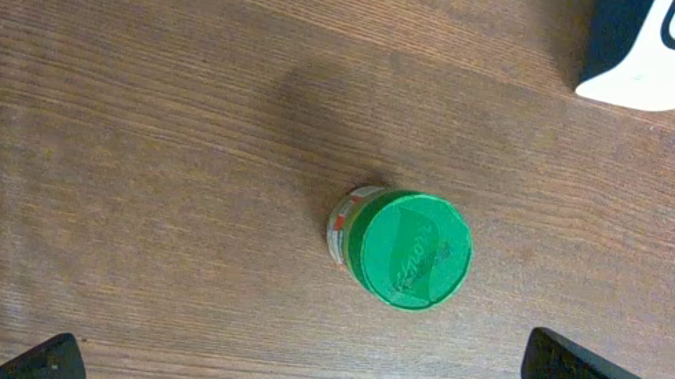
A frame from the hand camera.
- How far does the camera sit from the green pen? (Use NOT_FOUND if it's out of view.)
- NOT_FOUND
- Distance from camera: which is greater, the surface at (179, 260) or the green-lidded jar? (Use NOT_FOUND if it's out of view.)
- The surface at (179, 260).
